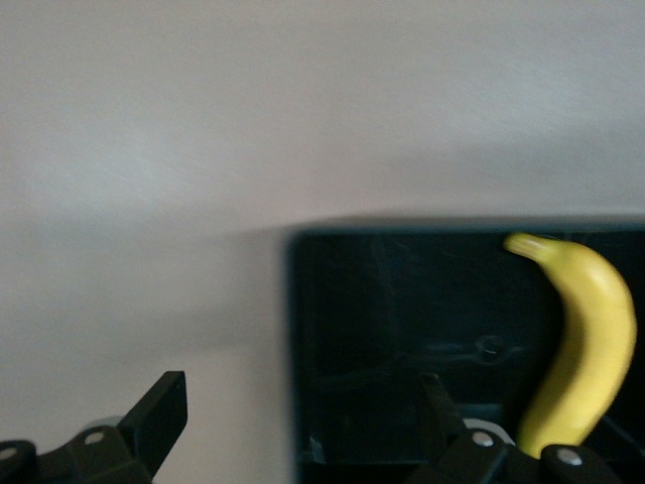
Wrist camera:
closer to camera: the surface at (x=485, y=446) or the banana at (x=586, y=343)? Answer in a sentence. It's the surface at (x=485, y=446).
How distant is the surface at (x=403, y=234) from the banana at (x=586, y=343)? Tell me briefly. Just about 0.157m.
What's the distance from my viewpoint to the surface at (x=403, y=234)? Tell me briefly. 0.308m.
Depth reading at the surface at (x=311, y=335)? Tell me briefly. Around 0.326m.
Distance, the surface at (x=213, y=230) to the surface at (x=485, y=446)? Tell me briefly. Straight line: 0.255m.
